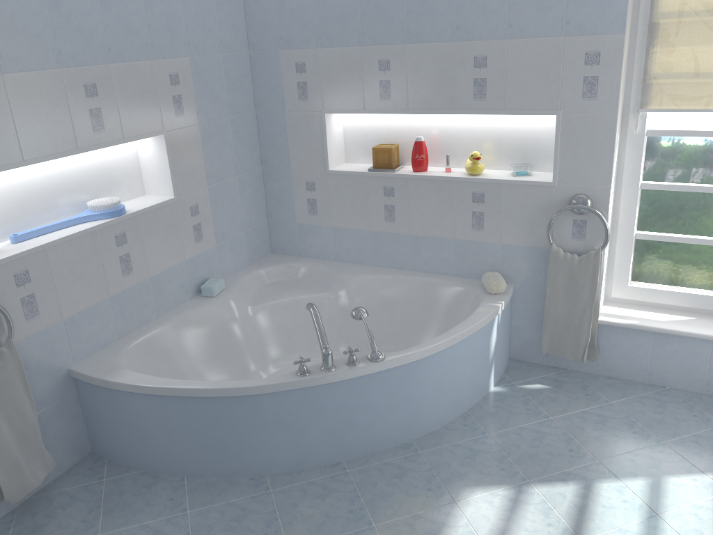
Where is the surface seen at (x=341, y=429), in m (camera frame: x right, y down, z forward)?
(-0.06, 0.69, 2.62)

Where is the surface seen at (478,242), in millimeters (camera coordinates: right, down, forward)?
(647, -135, 3270)

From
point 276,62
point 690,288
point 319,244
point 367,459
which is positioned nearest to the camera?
point 367,459

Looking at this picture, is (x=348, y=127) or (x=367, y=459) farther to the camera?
(x=348, y=127)

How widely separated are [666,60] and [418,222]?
1.39 meters

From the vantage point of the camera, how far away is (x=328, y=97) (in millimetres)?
3385

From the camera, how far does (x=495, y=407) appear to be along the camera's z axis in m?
2.99

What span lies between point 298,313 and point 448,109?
54.2 inches

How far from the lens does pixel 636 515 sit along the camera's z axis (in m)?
2.30

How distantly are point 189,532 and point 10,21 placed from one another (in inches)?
79.3

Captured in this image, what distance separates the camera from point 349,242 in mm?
3645

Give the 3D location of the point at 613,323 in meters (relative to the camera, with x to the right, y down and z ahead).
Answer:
(1.27, 0.28, 3.05)

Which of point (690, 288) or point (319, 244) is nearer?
point (690, 288)

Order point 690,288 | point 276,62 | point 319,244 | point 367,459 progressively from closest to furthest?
point 367,459, point 690,288, point 276,62, point 319,244

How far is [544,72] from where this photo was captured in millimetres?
2835

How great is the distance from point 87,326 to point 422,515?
165cm

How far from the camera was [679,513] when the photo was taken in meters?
2.30

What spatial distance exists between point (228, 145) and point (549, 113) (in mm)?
1711

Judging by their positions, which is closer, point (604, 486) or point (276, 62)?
point (604, 486)

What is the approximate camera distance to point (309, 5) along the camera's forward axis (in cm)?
325

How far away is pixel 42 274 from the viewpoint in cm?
251

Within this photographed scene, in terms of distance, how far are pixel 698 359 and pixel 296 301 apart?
2060mm

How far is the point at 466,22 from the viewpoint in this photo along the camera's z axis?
9.58 feet
